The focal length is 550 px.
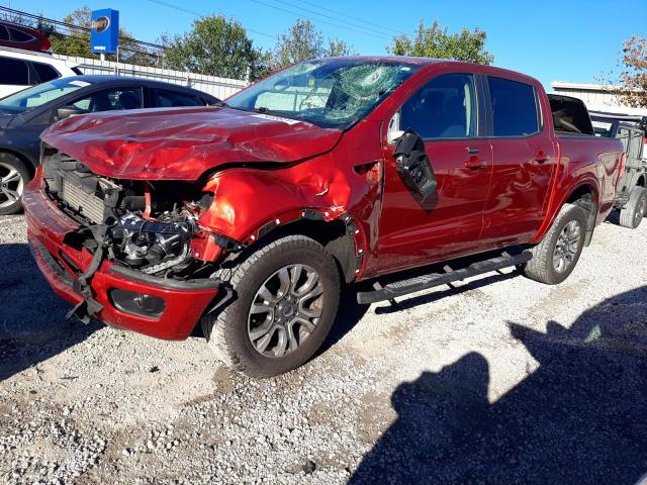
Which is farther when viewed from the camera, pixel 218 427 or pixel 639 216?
pixel 639 216

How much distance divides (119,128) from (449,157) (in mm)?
2182

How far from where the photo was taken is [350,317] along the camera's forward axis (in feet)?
14.3

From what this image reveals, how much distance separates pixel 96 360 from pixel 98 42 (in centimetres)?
1383

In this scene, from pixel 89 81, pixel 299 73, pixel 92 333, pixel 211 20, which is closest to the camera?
pixel 92 333

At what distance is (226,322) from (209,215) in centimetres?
61

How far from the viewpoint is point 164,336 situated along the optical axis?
9.56 feet

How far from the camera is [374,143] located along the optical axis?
346cm

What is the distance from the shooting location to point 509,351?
161 inches

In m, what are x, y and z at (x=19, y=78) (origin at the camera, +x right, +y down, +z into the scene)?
(-4.72, -2.55, 8.60)

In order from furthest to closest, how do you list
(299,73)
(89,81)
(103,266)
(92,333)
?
(89,81) → (299,73) → (92,333) → (103,266)

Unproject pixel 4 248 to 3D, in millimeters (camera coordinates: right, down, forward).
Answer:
(-2918, 51, 5070)

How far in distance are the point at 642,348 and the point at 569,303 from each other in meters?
0.91

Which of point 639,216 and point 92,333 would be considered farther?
point 639,216

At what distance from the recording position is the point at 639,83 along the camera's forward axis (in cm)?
2195

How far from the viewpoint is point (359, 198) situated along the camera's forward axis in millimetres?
3328

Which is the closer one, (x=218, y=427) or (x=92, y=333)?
(x=218, y=427)

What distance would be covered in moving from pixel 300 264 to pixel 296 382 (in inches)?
29.6

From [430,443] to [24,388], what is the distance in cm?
222

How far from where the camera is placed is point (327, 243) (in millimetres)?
3490

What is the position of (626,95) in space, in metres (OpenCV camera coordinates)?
(12.11, -5.88, 22.16)

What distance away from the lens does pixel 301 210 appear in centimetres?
306

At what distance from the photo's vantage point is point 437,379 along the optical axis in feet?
11.8
